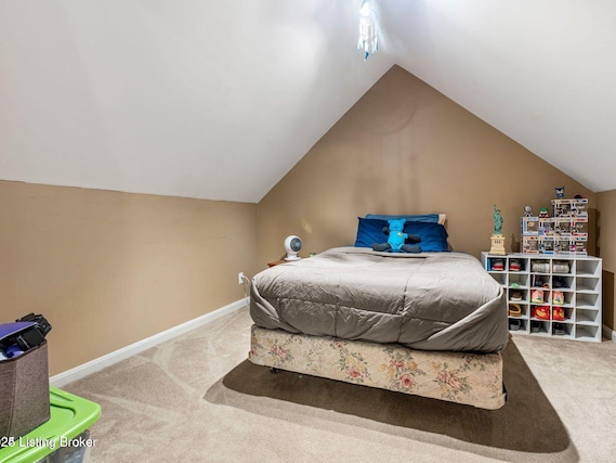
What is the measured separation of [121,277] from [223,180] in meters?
1.33

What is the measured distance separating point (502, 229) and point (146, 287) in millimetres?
3529

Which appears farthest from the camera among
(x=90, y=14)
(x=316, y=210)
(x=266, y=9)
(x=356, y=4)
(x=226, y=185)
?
(x=316, y=210)

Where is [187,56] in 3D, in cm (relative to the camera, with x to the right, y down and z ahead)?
(-72, -106, 196)

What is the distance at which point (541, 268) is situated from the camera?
9.31ft

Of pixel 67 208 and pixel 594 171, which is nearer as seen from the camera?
pixel 67 208

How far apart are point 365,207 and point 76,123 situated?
2895 mm

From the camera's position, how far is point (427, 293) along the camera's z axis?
5.42ft

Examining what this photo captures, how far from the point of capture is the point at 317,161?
4096 millimetres

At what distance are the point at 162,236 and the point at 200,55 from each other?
1533mm

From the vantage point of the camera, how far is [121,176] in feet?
7.74

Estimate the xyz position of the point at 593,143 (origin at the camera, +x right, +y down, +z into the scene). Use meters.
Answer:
(2.08, -0.64, 2.22)

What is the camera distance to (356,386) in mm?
2037

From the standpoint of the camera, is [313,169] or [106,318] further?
[313,169]

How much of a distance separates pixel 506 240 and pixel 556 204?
1.87ft

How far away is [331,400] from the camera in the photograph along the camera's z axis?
1874 mm

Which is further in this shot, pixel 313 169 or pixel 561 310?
pixel 313 169

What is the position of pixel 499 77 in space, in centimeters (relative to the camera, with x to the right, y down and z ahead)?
(147, -118, 237)

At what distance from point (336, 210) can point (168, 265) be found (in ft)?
6.68

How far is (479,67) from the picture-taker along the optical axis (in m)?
2.46

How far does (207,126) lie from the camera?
2539mm

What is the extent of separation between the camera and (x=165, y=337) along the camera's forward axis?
2.82 metres

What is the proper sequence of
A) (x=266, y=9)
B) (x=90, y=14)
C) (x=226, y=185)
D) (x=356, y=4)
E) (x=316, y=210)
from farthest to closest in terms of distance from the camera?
(x=316, y=210), (x=226, y=185), (x=356, y=4), (x=266, y=9), (x=90, y=14)
